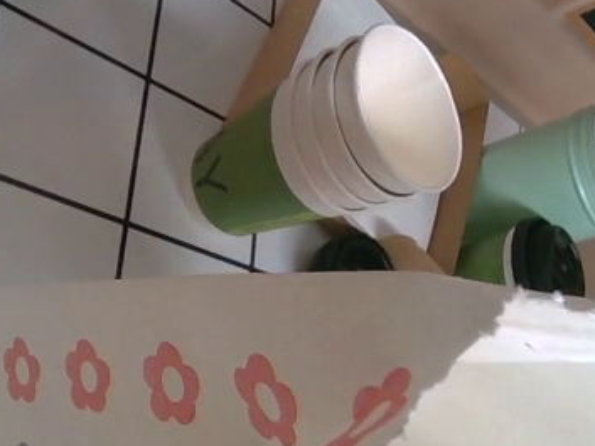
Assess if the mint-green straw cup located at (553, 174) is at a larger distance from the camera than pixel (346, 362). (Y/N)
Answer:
Y
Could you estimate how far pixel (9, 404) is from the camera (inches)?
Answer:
approximately 5.9 in
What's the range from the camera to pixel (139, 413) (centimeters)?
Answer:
approximately 12.1 cm
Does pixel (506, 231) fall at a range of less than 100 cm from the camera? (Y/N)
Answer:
Y
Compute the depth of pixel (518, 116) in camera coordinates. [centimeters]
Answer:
approximately 85.1 cm
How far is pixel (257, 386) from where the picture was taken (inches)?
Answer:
approximately 4.1 in
